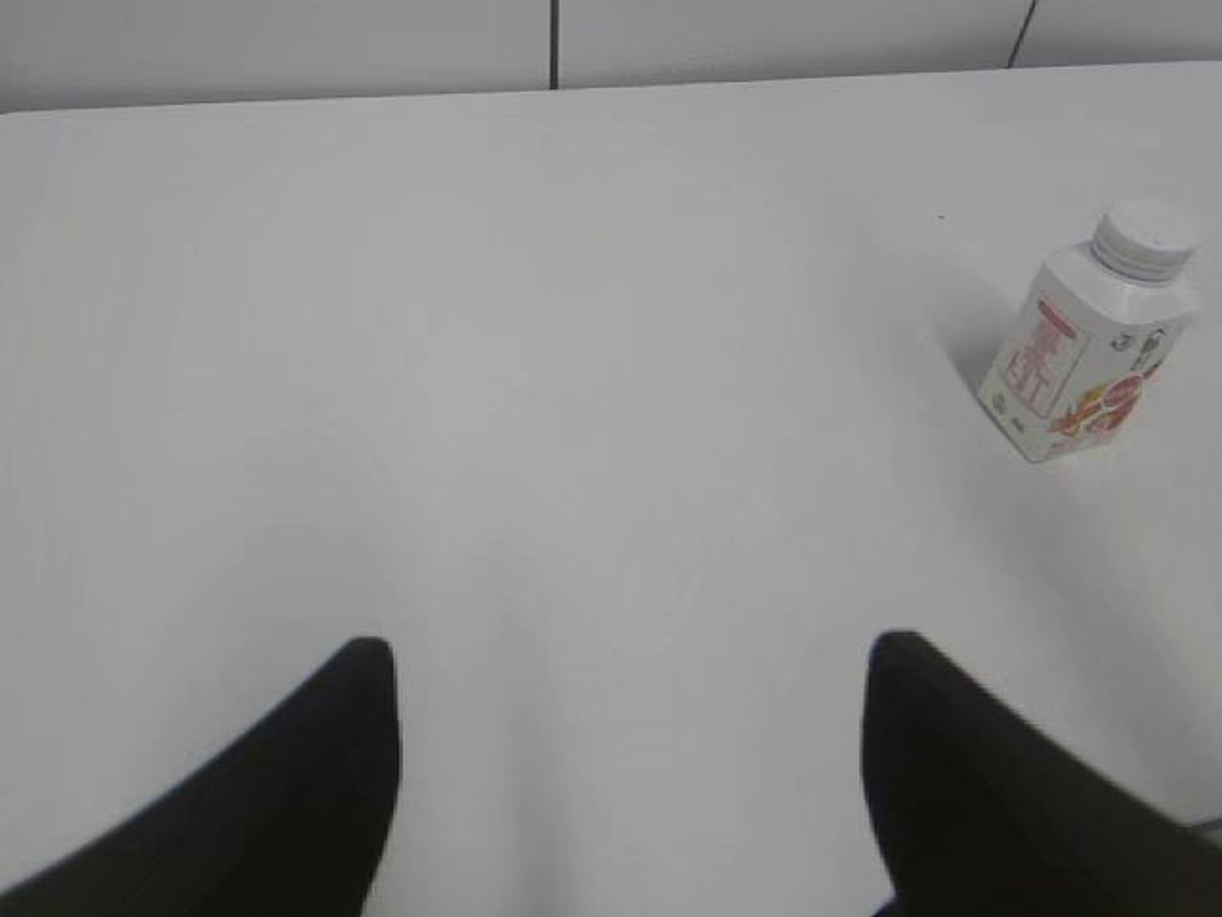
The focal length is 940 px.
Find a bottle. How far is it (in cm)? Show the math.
Pixel: (1110, 306)
Endpoints: (1018, 448), (1169, 207)
Span in the image = √((1169 - 1018)² + (448 - 207)²) = 284 px
True span ≈ 12.9 cm
Depth = focal length · true span / span in the image = 940 · 12.9 / 284 = 42.7 cm
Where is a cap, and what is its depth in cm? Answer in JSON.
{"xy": [1142, 239], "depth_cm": 41.0}
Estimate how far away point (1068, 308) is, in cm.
43.4
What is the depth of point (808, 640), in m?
0.405
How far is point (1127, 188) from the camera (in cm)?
65.3
